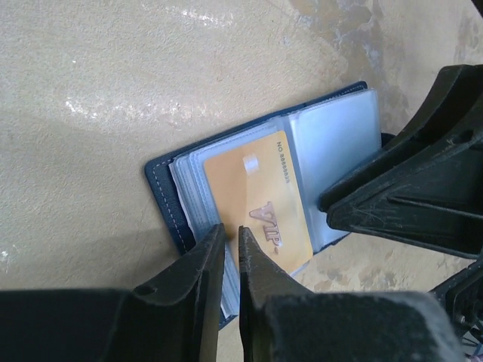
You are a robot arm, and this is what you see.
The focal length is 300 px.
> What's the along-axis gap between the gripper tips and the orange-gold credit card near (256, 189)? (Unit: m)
0.027 meters ahead.
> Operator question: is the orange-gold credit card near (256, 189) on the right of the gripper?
yes
